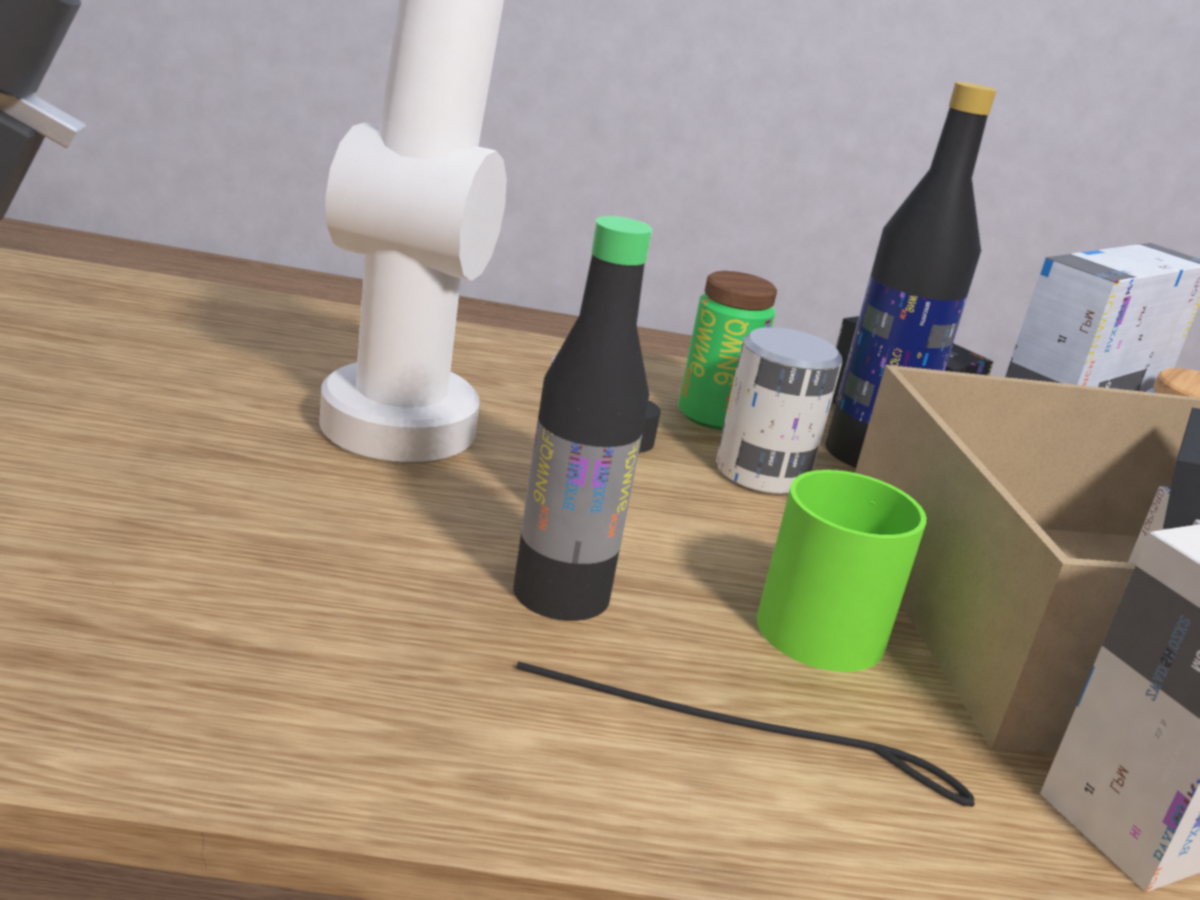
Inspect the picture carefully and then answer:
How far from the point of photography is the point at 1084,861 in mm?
566

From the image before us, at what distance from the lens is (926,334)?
0.89 meters

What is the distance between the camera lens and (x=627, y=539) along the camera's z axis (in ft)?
2.55

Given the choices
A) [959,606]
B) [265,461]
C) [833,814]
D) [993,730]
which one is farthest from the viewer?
[265,461]

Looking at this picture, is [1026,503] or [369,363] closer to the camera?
[369,363]

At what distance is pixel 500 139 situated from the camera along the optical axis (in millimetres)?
2812

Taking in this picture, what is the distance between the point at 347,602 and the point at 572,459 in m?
0.16

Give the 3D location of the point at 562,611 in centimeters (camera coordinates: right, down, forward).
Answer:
(-2.2, 9.5, 67.8)

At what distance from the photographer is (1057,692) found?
62.2 centimetres

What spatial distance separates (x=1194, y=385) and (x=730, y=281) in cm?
37.8

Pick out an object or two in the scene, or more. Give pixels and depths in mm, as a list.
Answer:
- jar (721, 342): 928 mm
- mug (839, 569): 650 mm

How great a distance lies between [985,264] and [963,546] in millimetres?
2362

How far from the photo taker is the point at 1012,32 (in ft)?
8.65

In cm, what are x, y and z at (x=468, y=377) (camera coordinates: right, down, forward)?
(-11.2, -6.2, 98.3)

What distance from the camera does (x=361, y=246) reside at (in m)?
0.79

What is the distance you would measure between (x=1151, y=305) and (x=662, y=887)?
0.64 m

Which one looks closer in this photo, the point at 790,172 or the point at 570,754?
the point at 570,754

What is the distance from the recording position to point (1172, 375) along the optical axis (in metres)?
0.94
